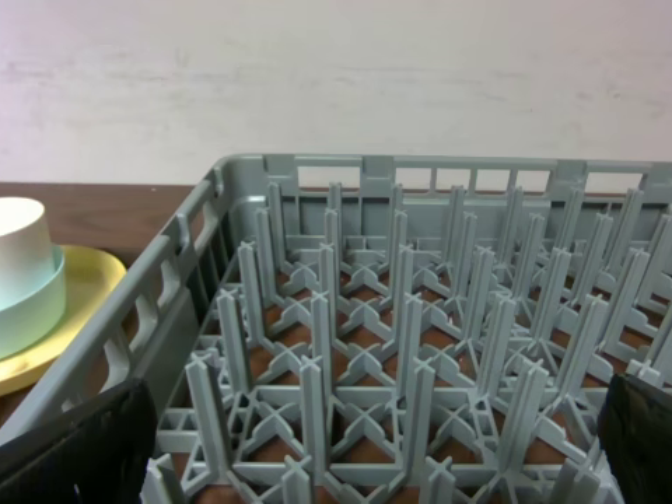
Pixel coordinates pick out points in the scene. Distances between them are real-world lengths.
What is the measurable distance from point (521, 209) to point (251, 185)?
0.257 m

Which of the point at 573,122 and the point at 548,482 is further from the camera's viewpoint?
the point at 573,122

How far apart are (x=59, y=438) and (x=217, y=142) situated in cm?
55.5

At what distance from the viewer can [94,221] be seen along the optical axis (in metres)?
0.536

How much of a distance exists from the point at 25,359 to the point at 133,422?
12.33 inches

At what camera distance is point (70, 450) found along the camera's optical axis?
0.242 feet

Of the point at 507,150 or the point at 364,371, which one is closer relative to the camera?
the point at 364,371

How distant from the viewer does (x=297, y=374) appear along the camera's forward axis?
12.45 inches

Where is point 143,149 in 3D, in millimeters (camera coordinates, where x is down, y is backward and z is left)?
(-133, -602, 247)

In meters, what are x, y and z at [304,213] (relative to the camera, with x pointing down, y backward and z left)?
(-0.038, -0.454, 0.030)

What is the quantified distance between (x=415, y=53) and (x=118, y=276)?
0.393m

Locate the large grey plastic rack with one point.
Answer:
[415, 349]

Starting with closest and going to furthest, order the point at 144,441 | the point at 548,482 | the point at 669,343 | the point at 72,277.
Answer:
the point at 144,441 < the point at 548,482 < the point at 669,343 < the point at 72,277

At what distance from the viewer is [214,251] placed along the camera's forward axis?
1.294 ft

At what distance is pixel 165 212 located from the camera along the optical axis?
55.6 cm

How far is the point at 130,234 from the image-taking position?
510 millimetres

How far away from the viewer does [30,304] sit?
0.335 meters

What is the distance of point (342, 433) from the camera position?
0.272m
